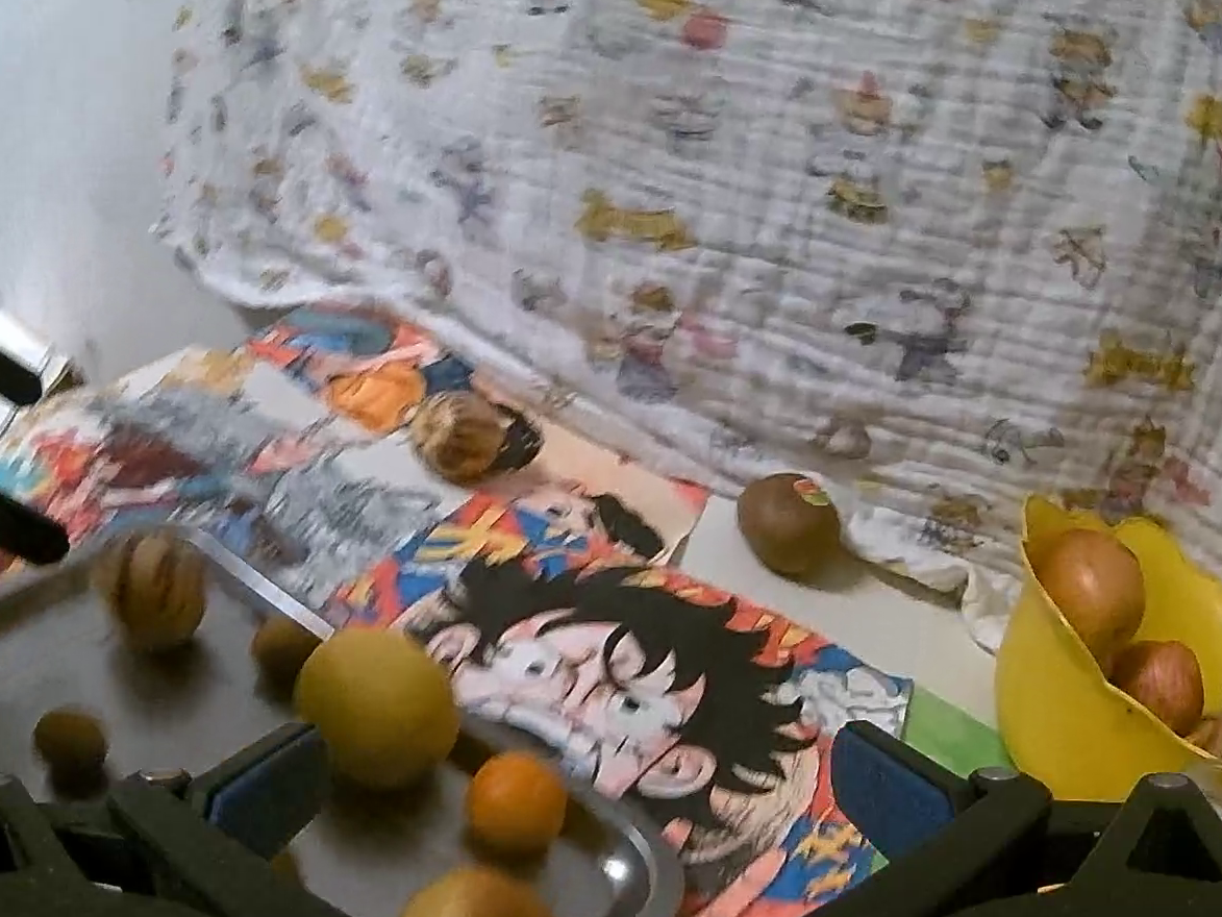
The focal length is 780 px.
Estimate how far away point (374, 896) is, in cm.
23.4
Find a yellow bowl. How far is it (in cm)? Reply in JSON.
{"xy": [1051, 698], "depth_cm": 29.0}
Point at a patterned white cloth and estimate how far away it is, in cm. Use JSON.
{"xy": [780, 135], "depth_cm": 38.5}
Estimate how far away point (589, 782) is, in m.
0.284
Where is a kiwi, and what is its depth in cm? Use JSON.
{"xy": [788, 523], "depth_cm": 43.1}
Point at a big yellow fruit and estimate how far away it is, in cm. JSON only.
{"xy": [379, 709], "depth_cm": 25.3}
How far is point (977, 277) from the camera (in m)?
0.367
